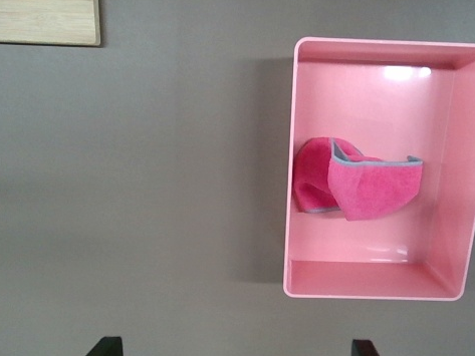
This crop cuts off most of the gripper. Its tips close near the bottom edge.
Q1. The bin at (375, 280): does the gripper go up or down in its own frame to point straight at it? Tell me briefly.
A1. You'd move down.

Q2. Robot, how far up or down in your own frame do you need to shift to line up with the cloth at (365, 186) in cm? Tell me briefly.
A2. Estimate: 4.8cm up.

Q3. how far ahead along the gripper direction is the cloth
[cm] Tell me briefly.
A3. 33.4cm from the fingertips.

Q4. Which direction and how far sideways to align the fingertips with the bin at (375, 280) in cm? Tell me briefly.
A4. 16.9cm right to line up with the bin.

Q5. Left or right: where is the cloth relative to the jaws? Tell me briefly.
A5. Right for the cloth.

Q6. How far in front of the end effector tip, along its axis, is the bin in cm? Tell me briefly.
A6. About 37.9cm, forward only.

